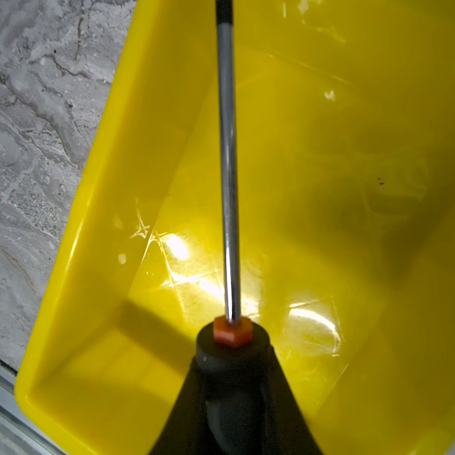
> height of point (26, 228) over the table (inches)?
Its height is 0.0 inches.
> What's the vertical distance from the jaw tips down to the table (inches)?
The drop is 3.4 inches.
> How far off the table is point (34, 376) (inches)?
Its height is 2.9 inches.
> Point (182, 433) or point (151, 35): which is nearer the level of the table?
It's point (151, 35).
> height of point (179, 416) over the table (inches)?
Its height is 4.7 inches.
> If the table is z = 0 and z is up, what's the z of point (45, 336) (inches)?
It's 2.9 inches up.
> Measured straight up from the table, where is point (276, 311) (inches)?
It's 0.0 inches up.
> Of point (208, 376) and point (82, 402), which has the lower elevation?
It's point (82, 402).
